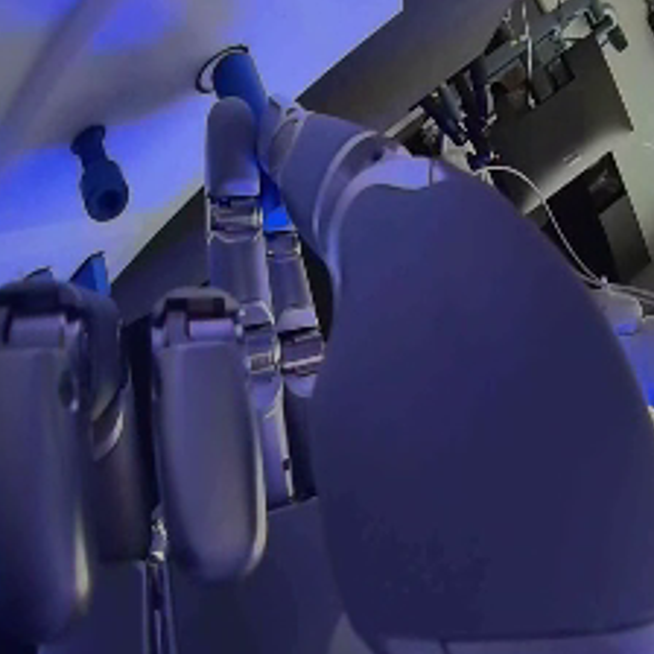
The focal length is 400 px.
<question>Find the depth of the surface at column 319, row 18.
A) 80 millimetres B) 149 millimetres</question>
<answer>B</answer>
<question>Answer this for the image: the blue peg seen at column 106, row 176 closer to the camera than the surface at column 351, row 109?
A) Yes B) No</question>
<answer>A</answer>
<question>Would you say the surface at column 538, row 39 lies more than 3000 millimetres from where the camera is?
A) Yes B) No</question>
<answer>B</answer>
